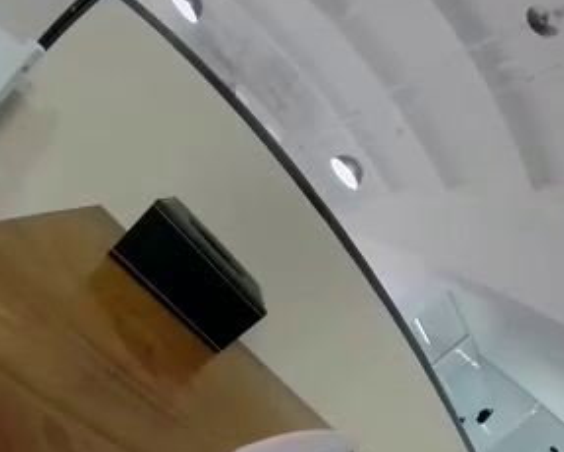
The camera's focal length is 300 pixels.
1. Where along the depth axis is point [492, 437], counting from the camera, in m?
2.945 metres
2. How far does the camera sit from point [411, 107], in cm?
376.9 centimetres
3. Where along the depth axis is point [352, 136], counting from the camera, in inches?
181.8 inches
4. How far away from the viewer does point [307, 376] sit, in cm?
53.8 centimetres
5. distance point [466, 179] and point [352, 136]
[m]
1.723 metres
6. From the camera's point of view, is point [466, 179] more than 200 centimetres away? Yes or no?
yes
